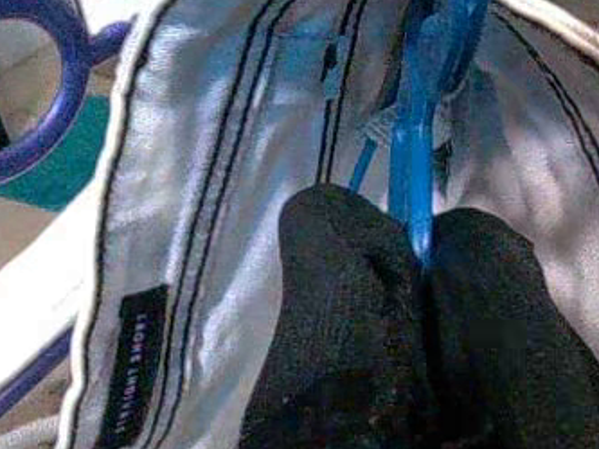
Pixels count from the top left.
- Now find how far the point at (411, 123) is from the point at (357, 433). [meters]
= 0.050
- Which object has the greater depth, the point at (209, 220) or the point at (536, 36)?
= point at (209, 220)
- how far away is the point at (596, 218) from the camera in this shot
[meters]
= 0.107
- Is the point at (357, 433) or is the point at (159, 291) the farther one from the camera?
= point at (159, 291)
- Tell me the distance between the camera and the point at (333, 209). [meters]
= 0.087
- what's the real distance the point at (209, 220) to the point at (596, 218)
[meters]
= 0.075
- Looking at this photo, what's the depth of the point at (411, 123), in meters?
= 0.097
